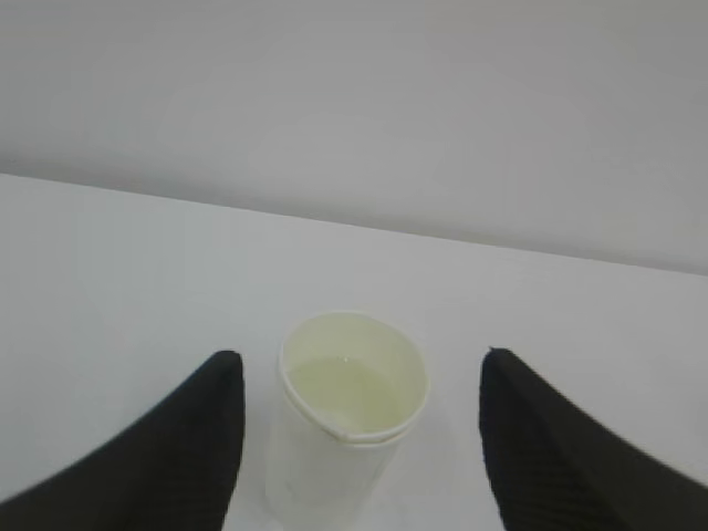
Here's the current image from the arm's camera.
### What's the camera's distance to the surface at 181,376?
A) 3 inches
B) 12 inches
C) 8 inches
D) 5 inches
B

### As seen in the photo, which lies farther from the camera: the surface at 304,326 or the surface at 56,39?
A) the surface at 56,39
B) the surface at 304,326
A

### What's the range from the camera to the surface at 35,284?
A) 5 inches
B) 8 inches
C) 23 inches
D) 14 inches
D

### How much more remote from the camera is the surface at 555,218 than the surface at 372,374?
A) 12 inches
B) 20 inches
A

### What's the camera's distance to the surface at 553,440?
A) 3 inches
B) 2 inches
A

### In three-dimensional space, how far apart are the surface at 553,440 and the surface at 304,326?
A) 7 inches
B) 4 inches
A

